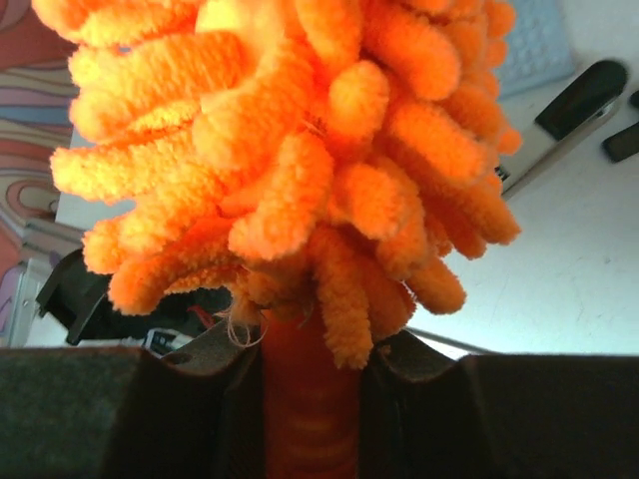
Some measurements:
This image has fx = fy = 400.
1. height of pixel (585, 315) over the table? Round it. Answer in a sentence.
Pixel (585, 315) is 0 inches above the table.
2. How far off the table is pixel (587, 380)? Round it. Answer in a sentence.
Relative to the table, the height of pixel (587, 380) is 14 inches.
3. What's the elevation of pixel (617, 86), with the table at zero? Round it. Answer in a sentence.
Pixel (617, 86) is 2 inches above the table.
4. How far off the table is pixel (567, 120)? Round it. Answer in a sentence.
Pixel (567, 120) is 2 inches above the table.
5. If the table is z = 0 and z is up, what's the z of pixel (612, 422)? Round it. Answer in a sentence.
Measured up from the table, pixel (612, 422) is at 14 inches.
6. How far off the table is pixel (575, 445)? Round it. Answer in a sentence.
Pixel (575, 445) is 14 inches above the table.
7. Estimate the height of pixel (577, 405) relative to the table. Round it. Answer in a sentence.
Relative to the table, the height of pixel (577, 405) is 14 inches.
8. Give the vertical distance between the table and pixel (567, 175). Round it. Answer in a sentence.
Pixel (567, 175) is 0 inches above the table.
